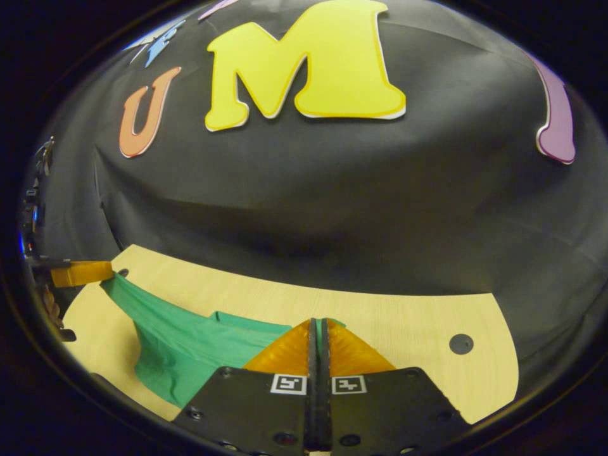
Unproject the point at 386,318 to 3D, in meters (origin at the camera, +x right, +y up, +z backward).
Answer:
(0.145, -0.185, -0.308)

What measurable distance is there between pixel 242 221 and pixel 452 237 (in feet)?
1.305

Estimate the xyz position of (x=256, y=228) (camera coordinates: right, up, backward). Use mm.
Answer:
(-95, -2, -400)

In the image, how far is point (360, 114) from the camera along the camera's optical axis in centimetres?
22.0

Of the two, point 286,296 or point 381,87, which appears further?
point 286,296

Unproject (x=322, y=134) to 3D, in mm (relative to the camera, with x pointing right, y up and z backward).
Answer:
(23, 150, -257)

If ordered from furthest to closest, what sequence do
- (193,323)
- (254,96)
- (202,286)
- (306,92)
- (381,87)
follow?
(202,286) → (193,323) → (254,96) → (306,92) → (381,87)

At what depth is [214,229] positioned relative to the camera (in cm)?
44.4

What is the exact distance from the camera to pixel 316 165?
0.286 meters

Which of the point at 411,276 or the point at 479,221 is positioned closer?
the point at 479,221

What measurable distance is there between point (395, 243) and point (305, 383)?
314 mm

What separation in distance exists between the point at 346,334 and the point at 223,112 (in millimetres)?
391

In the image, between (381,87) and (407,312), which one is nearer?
(381,87)

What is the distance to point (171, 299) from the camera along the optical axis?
0.346 meters

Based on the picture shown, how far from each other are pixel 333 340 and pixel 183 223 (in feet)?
1.672

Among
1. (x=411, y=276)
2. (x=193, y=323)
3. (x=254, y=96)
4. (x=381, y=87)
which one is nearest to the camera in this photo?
(x=381, y=87)

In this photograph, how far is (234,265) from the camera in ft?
1.653

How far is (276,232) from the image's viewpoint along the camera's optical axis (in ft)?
1.281

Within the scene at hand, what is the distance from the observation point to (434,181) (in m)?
0.239

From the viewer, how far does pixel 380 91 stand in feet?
0.622

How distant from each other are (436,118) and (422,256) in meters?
0.267

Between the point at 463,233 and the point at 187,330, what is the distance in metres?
0.520

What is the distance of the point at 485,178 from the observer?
0.652 feet
